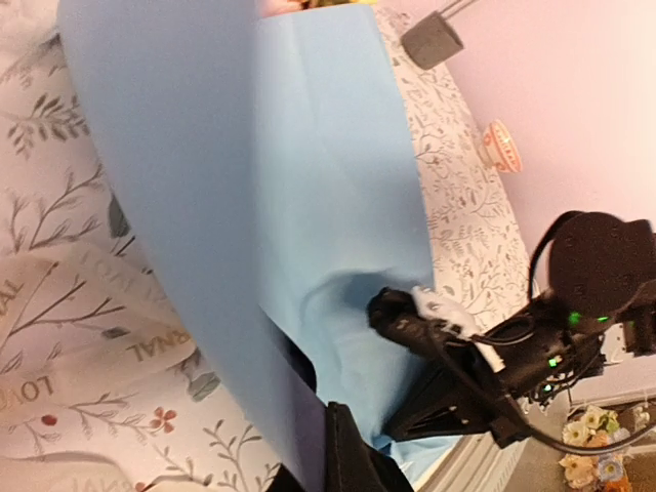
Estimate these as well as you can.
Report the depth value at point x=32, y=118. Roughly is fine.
The photo places point x=32, y=118 at a depth of 149 mm.
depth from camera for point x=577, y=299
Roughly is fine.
Point x=577, y=299 is at a depth of 142 mm.
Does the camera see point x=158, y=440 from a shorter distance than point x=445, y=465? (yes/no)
Yes
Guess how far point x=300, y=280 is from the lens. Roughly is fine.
From the viewpoint of this photo, point x=300, y=280 is 226 mm away.
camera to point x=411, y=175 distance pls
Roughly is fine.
The camera sees point x=411, y=175 at a depth of 293 mm.
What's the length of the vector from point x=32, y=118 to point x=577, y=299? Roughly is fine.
Point x=32, y=118 and point x=577, y=299 are 318 mm apart.
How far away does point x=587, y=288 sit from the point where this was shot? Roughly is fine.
The range from the camera to point x=587, y=288 is 141 mm.
